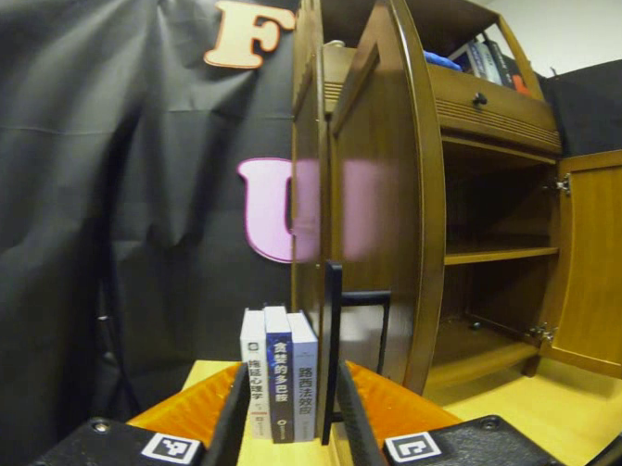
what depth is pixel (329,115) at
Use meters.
0.36 meters.
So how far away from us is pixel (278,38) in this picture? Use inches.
26 inches.
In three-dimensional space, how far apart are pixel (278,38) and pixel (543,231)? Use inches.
34 inches.
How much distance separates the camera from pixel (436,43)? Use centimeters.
66 centimeters.
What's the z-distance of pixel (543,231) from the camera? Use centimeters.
51 centimeters.
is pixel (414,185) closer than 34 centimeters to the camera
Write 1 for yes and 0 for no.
1
